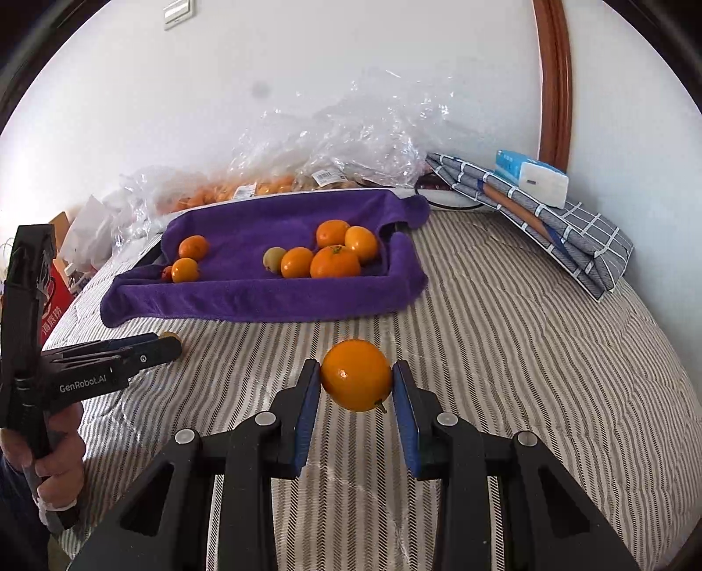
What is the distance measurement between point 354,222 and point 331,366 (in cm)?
24.7

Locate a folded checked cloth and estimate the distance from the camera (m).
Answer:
(547, 223), 0.240 m

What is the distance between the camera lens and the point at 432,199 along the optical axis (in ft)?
1.156

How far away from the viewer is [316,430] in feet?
0.492

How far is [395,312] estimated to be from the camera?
22.4 cm

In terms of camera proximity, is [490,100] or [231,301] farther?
[490,100]

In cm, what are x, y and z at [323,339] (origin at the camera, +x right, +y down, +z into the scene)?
(-2.5, 3.1, 20.7)

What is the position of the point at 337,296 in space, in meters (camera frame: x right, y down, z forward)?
(-0.014, -0.002, 0.204)

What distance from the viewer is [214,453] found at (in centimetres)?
6.3

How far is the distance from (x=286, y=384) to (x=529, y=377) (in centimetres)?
17.6

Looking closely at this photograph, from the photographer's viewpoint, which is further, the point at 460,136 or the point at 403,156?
the point at 460,136

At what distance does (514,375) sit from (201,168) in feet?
2.157

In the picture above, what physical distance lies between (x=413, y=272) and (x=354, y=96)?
1.192 ft

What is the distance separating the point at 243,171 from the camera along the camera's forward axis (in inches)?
18.10

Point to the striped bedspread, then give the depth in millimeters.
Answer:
[526,373], 166 millimeters

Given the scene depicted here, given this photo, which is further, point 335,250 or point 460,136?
point 460,136

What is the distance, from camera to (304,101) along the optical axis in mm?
410

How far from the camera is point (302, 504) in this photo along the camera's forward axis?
0.114m

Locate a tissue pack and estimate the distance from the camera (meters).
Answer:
[531, 175], 0.301 meters

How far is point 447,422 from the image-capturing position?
7.4cm
